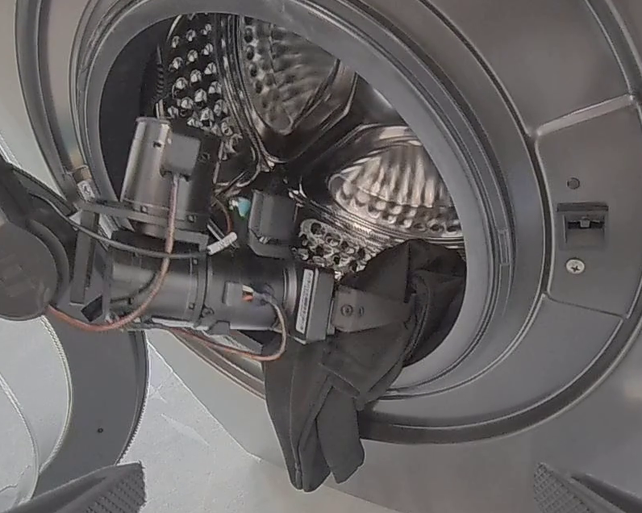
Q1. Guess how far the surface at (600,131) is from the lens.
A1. 132 millimeters

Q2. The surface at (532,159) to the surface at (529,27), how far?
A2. 53 millimeters

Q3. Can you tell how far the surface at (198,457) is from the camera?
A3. 713 millimeters

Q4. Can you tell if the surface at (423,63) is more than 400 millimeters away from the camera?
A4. no

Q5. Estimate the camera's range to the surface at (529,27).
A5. 123 millimeters

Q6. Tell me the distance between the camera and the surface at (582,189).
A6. 151 millimeters

